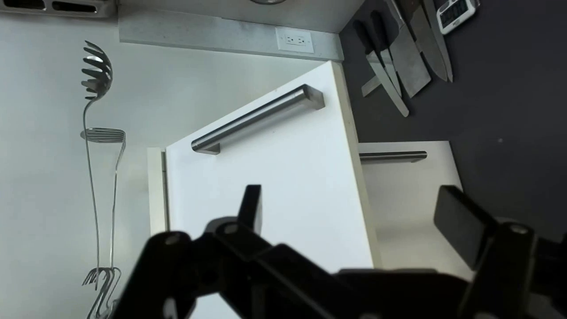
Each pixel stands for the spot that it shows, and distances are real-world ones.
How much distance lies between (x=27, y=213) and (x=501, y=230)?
0.880 meters

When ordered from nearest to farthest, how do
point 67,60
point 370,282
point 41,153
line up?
point 370,282 → point 41,153 → point 67,60

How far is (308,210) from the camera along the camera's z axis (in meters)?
0.313

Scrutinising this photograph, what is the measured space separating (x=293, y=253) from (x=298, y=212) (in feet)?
0.749

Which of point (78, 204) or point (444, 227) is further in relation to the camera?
point (78, 204)

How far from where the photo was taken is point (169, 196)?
468 mm

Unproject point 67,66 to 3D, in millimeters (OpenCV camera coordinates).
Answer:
(-543, -233, 806)

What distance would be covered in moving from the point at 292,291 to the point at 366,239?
0.209 meters

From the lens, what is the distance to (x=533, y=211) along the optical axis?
0.542 metres

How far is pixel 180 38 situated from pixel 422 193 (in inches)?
29.61

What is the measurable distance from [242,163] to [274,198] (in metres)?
0.064

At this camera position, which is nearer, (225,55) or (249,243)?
(249,243)

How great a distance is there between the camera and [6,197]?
704mm

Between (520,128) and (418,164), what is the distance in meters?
0.176

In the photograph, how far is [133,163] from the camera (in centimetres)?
80.8

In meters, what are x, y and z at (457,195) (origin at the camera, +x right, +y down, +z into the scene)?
(0.075, 0.015, 0.143)

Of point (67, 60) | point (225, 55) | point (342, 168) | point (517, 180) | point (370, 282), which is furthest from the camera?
point (225, 55)

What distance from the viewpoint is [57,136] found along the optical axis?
764 millimetres

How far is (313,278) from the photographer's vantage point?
8.4 cm

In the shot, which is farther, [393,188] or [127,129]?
[127,129]

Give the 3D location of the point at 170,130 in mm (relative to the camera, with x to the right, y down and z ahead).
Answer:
(-304, -78, 856)

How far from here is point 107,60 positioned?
48.1cm

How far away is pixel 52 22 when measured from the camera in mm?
817
